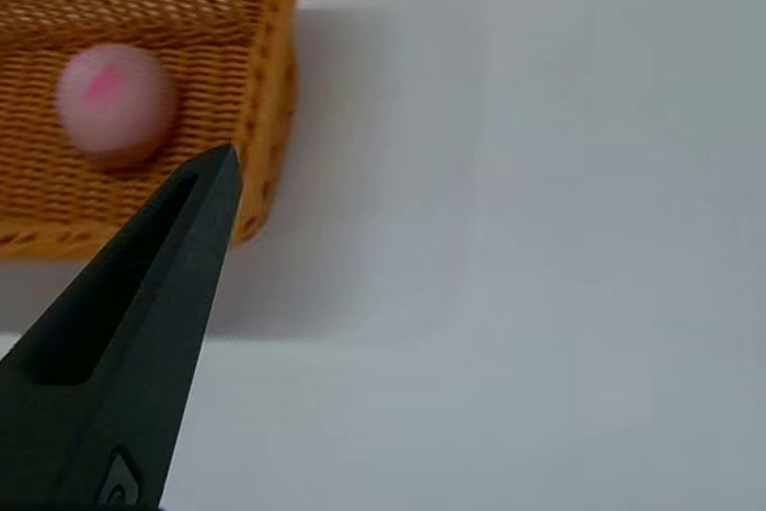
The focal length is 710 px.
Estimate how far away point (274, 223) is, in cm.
37.1
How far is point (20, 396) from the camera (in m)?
0.07
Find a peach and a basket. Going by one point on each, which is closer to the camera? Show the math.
Peach: pixel (116, 101), depth ~ 36.5 cm
Basket: pixel (14, 81), depth ~ 44.4 cm
Depths: 36.5 < 44.4
Answer: peach
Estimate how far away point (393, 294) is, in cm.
34.2
